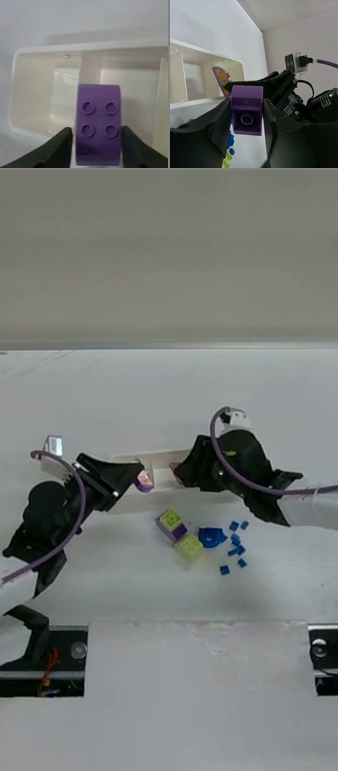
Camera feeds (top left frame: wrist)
Relative to the jaws, the side-to-side position of the tray at (35, 61) is 0.081 metres to the left.
To be level with the tray at (35, 61), the gripper must still advance 0.127 metres.
